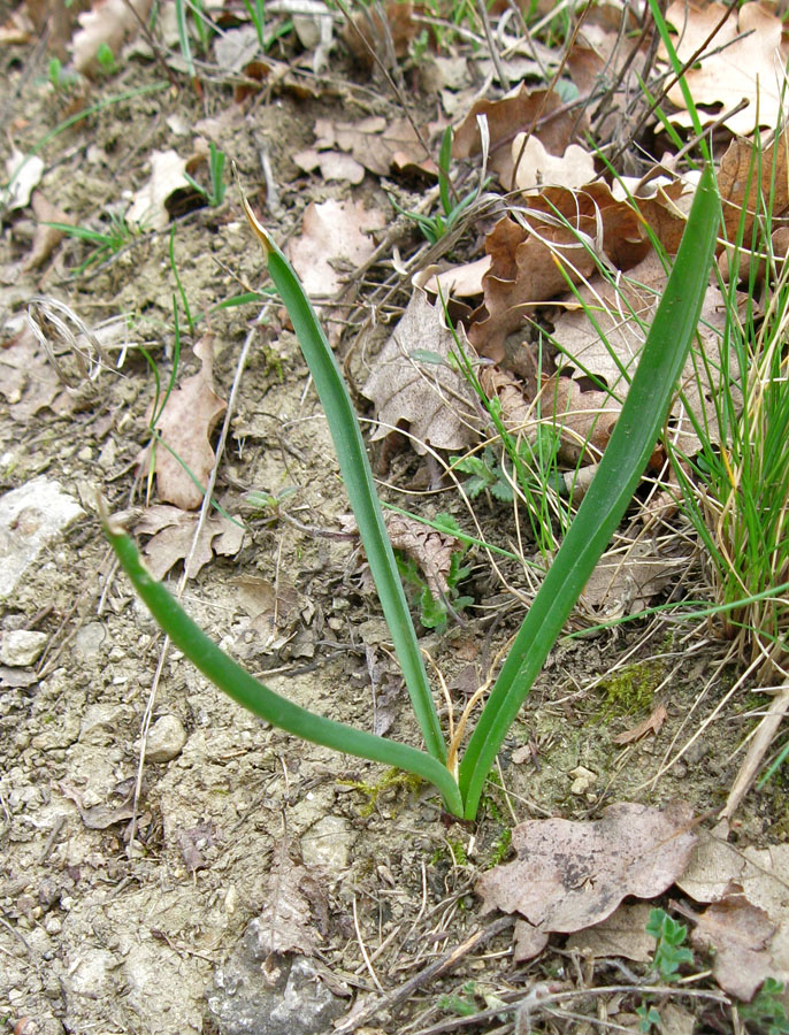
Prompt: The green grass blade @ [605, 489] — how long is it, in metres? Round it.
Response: roughly 0.17 m

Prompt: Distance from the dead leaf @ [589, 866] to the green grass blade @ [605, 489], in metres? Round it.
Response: roughly 0.10 m

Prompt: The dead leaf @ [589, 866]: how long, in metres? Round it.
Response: roughly 0.06 m

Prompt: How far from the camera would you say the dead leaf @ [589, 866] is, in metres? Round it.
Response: roughly 0.31 m

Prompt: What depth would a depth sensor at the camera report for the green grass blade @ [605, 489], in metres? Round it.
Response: roughly 0.28 m

